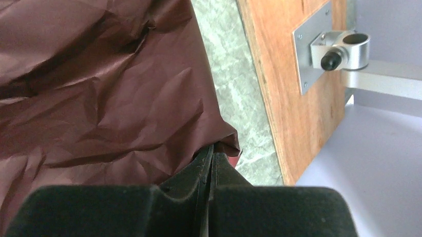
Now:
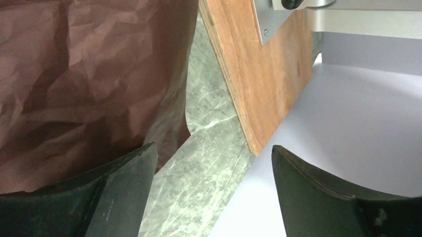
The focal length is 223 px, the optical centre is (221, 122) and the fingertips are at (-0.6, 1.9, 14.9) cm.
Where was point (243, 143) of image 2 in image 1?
[278, 176]
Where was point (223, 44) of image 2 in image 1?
[271, 97]
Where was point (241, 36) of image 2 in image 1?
[285, 89]
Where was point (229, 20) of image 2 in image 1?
[277, 79]
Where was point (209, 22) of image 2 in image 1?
[263, 80]
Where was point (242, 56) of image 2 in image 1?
[285, 104]
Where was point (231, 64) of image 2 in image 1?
[275, 111]
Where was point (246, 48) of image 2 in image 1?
[289, 98]
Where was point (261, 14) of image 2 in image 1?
[302, 70]
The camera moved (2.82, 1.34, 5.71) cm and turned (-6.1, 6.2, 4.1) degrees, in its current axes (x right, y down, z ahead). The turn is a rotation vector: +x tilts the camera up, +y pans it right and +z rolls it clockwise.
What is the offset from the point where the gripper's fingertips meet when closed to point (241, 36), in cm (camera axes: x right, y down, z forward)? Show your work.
In image 1: (285, 89)
Lens distortion: small
Without the rotation = (285, 89) rotated by (6.1, -6.2, -4.1) degrees = (257, 62)
Shift in y = 62 − 36 = 26 px
Pixels from centre = 62 − 122 = -60 px
Depth = (focal length × move down − pixels from centre × move ahead) ÷ shift = (223 × 1.34 − (-60) × 5.71) ÷ 26 = (298.82 − (-342.6)) ÷ 26 = 641.42 ÷ 26 = 24.7 cm
Right of the camera = (x − centre x) × depth ÷ focal length = (241 − 221) × 24.7 ÷ 223 = 2.2 cm
Down from the camera = (y − centre y) × depth ÷ focal length = (36 − 122) × 24.7 ÷ 223 = -9.5 cm
From the fingertips = (right, down, depth) − fingertips = (2.2, -9.5, 24.7) − (-0.6, 1.9, 14.9) = (2.8, -11.4, 9.8) cm
Is that point where the fingertips would close? no
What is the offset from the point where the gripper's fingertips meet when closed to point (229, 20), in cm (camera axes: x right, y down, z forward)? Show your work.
In image 1: (277, 79)
Lens distortion: small
Without the rotation = (277, 79) rotated by (6.1, -6.2, -4.1) degrees = (249, 52)
Shift in y = 52 − 20 = 32 px
Pixels from centre = 52 − 122 = -70 px
Depth = (focal length × move down − pixels from centre × move ahead) ÷ shift = (223 × 1.34 − (-70) × 5.71) ÷ 32 = (298.82 − (-399.7)) ÷ 32 = 698.52 ÷ 32 = 21.8 cm
Right of the camera = (x − centre x) × depth ÷ focal length = (229 − 221) × 21.8 ÷ 223 = 0.8 cm
Down from the camera = (y − centre y) × depth ÷ focal length = (20 − 122) × 21.8 ÷ 223 = -10.0 cm
From the fingertips = (right, down, depth) − fingertips = (0.8, -10.0, 21.8) − (-0.6, 1.9, 14.9) = (1.4, -11.9, 6.9) cm
Is that point where the fingertips would close? no
